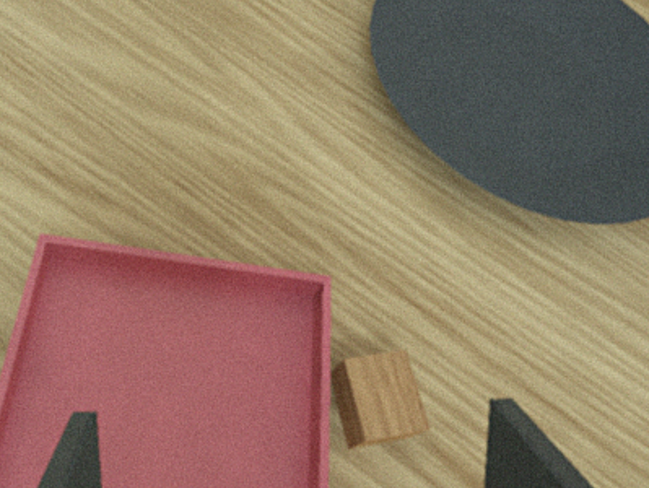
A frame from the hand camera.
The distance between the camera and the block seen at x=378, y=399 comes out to 11.7 inches.
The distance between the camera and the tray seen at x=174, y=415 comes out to 11.4 inches.
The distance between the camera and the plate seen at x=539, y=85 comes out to 18.0 inches.
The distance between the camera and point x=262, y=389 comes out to 12.1 inches.
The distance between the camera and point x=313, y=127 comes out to 15.4 inches.
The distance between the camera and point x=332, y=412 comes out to 12.4 inches.
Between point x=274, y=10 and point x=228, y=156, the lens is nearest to point x=228, y=156.
